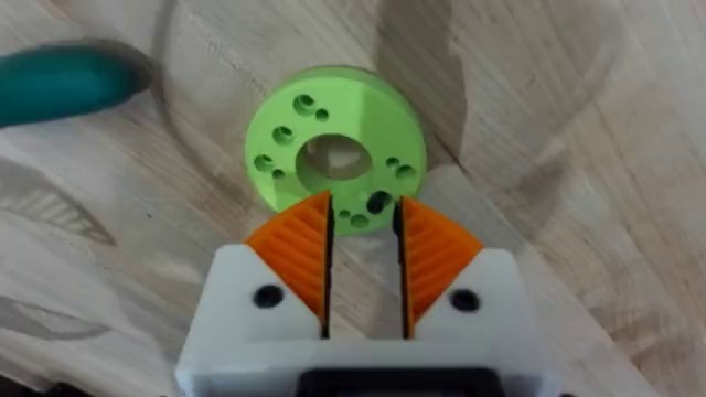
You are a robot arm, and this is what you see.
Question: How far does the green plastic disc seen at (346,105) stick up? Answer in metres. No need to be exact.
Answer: 0.02 meters

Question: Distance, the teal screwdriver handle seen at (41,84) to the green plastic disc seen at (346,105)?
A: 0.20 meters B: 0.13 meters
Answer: B

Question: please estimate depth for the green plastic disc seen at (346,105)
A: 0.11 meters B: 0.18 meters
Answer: B

